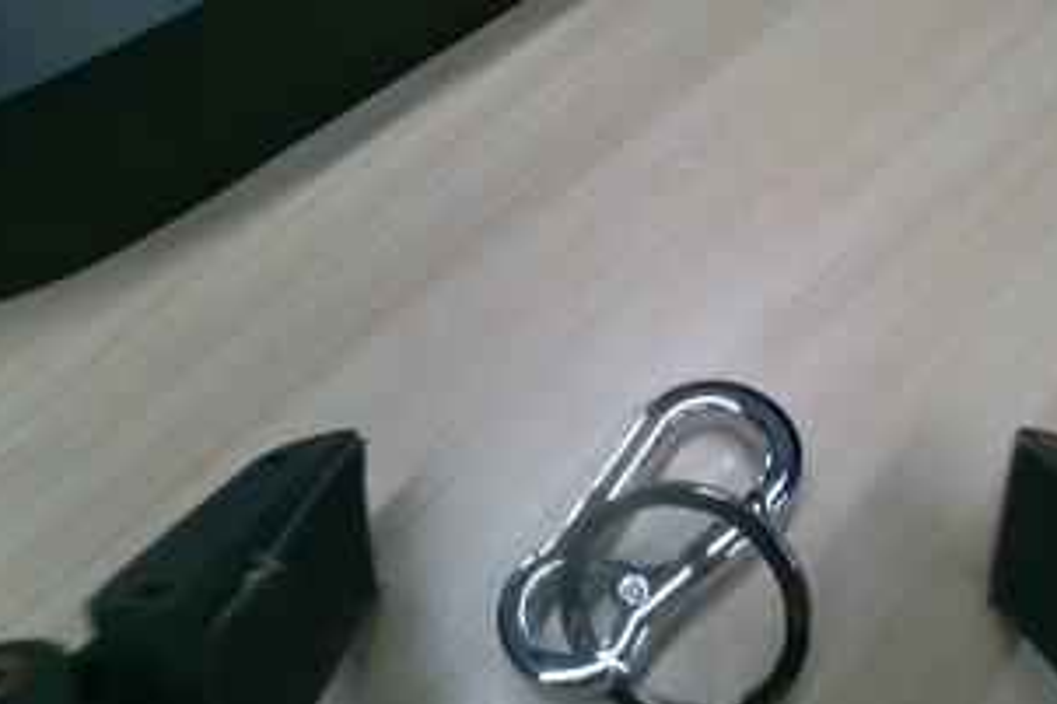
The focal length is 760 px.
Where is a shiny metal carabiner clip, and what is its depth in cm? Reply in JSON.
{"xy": [652, 593], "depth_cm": 10.0}
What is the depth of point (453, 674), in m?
0.10
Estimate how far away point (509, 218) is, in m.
0.13
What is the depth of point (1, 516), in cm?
10.4
